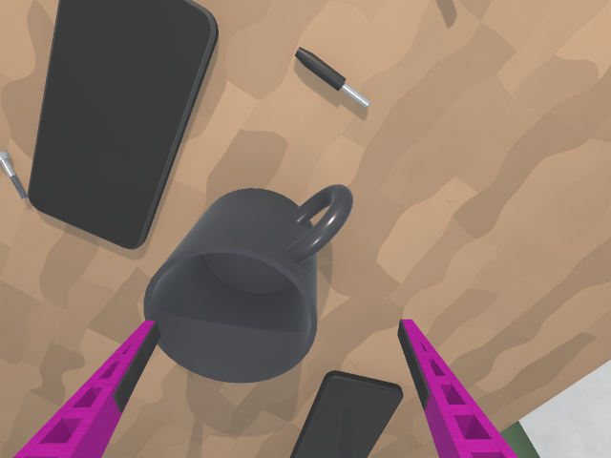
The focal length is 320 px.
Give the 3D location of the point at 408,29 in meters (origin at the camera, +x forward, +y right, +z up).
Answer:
(0.165, 0.052, 0.101)

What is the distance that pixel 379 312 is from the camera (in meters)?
0.24

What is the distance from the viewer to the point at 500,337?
24.8 centimetres

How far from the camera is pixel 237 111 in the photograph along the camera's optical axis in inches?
7.24

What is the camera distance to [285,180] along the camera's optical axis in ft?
0.66

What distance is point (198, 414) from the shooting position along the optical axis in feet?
0.98

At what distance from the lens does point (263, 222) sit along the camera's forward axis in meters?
0.16

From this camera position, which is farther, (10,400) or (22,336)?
(10,400)

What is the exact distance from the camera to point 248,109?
0.601 ft

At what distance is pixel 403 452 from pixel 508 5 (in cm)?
36.0

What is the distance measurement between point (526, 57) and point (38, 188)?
11.28 inches

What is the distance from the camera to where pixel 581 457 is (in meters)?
0.42

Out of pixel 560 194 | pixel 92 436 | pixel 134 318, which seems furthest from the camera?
pixel 134 318

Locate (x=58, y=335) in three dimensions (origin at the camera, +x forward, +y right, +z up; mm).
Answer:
(261, -198, -86)

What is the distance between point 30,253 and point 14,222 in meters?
0.02

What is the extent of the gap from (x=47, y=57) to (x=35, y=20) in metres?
0.02

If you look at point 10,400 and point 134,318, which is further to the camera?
point 10,400

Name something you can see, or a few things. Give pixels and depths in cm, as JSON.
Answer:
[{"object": "bolt", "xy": [11, 174], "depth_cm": 19.9}, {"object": "plug", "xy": [328, 74], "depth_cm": 16.8}, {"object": "mug", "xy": [245, 295], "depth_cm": 22.9}, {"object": "phone", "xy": [116, 111], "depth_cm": 17.8}]
